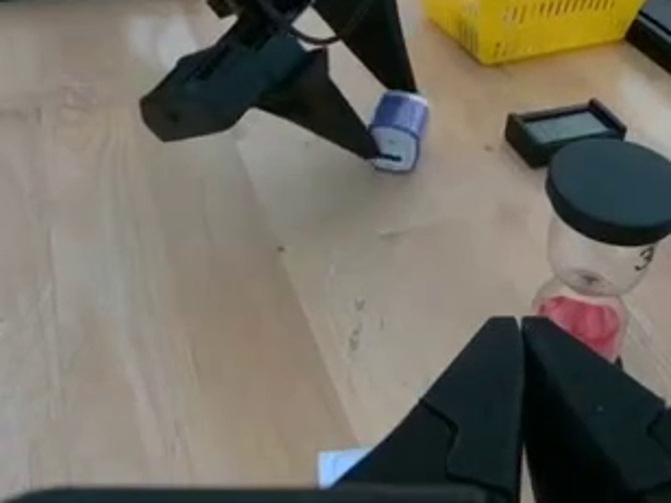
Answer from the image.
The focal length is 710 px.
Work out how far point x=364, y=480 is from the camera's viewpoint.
60 millimeters

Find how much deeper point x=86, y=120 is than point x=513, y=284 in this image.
94 millimeters

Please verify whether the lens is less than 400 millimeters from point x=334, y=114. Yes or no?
Yes

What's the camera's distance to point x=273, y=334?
300 millimeters

